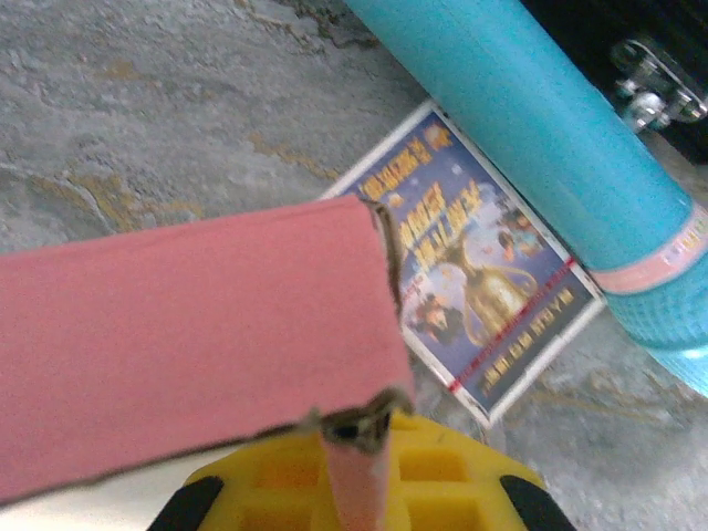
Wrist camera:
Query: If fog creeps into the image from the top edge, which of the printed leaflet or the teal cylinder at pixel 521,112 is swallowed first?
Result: the teal cylinder
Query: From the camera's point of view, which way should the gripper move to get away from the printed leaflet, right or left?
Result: left
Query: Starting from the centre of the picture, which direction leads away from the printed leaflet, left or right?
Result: left
